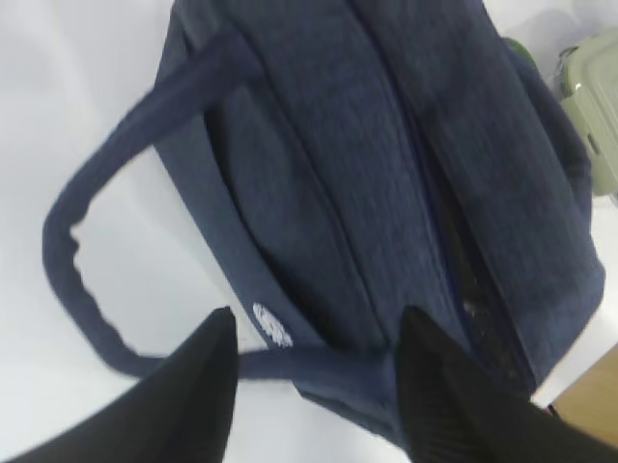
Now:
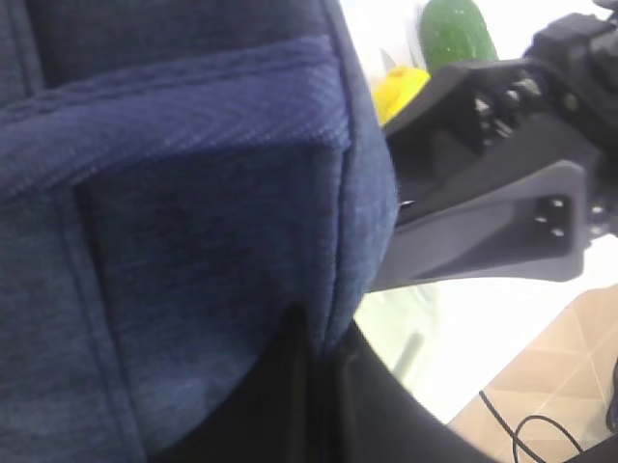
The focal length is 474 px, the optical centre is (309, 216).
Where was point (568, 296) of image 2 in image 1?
out of view
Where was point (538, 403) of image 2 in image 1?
out of view
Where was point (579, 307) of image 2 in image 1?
out of view
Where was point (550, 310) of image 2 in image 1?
out of view
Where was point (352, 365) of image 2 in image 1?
on the gripper
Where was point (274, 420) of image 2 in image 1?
on the gripper
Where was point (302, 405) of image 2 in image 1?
on the gripper
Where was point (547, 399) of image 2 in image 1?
out of view
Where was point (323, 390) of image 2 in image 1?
on the gripper
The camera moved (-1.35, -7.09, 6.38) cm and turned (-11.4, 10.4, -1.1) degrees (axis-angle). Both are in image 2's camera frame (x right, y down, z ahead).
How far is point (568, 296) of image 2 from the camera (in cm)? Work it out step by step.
Match in image 1: out of view, so can't triangulate
Depth by eye: about 41.7 cm
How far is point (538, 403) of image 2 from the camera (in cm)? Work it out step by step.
Match in image 1: out of view, so can't triangulate
Depth by eye: about 163.4 cm
